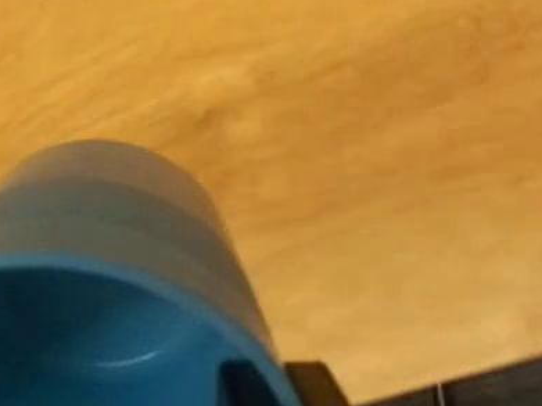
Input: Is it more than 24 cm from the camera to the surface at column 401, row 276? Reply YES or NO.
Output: YES.
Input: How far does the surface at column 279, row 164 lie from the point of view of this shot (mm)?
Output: 372 mm.
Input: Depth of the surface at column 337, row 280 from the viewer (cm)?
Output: 39.0 cm.
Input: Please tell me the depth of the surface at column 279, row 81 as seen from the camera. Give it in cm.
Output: 36.1 cm.
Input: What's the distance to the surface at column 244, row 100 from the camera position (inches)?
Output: 14.3 in.
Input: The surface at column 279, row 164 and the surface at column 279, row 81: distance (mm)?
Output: 30 mm.
